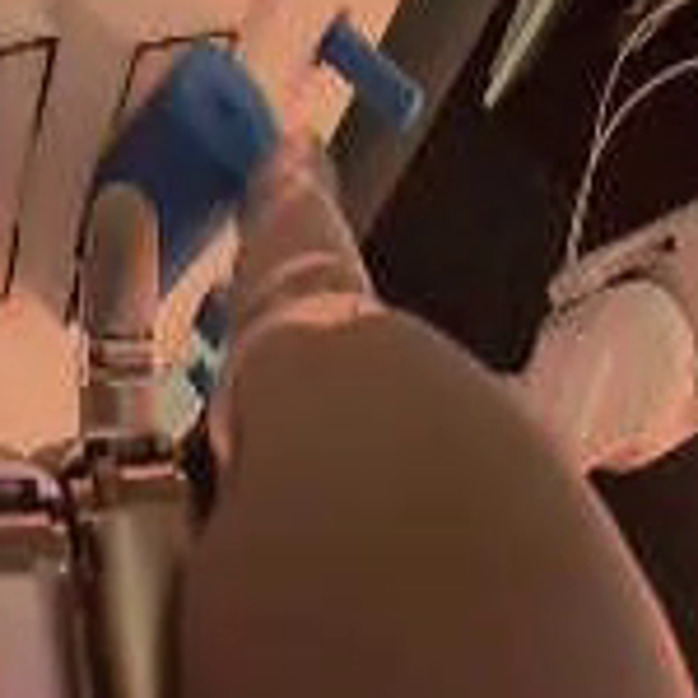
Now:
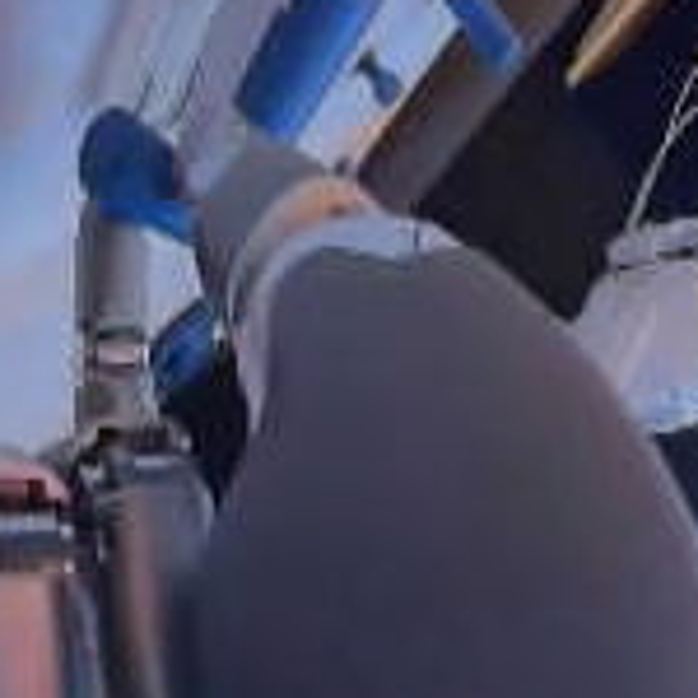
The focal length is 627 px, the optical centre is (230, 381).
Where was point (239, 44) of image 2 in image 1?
[68, 187]
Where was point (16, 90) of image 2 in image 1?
out of view
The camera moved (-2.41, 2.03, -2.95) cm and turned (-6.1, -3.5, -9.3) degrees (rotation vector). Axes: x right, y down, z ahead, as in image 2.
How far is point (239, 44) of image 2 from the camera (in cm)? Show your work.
In image 1: (68, 187)
Lens distortion: too large to triangulate
Depth ≈ 16.0 cm
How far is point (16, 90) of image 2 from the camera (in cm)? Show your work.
In image 1: out of view, so can't triangulate
Depth ≈ 13.6 cm
